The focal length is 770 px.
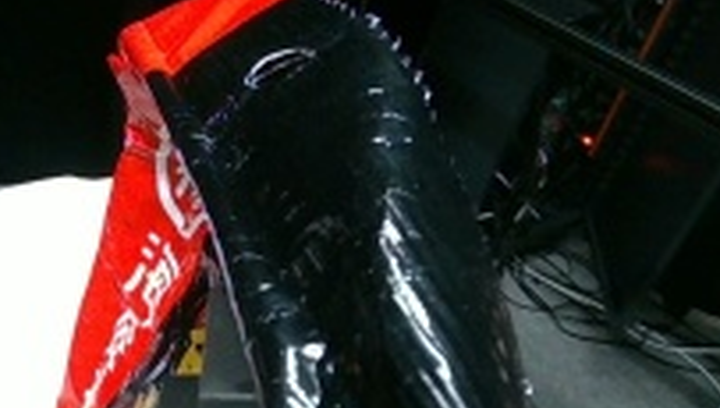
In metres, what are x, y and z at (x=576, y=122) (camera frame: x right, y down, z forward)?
(0.556, -0.208, 2.132)

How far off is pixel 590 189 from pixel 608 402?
0.651 m

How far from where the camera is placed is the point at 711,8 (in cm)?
193.7

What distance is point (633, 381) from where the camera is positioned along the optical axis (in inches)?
73.49

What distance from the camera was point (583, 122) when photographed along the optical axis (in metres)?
2.143

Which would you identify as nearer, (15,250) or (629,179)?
(15,250)

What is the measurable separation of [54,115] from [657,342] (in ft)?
4.988

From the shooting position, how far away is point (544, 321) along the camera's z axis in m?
1.963

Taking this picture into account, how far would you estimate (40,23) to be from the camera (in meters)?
1.355

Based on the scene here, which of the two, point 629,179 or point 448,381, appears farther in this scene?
point 629,179

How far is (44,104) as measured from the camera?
144.5cm

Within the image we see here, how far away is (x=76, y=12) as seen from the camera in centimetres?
139.5

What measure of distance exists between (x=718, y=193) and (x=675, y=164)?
0.202 meters

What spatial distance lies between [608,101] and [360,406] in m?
2.163

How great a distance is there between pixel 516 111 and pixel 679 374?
0.793 meters

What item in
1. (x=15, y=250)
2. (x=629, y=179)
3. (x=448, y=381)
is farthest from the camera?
(x=629, y=179)

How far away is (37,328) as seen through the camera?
0.491 meters

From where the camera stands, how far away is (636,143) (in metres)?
2.059

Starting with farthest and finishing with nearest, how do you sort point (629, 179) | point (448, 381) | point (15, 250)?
point (629, 179) > point (15, 250) > point (448, 381)

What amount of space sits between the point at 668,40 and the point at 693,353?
2.510 ft

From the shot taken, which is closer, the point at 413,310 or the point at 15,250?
the point at 413,310

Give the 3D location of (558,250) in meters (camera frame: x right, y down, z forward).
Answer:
(0.556, 0.137, 2.282)

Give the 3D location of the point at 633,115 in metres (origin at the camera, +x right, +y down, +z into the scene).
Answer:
(0.683, -0.219, 2.088)
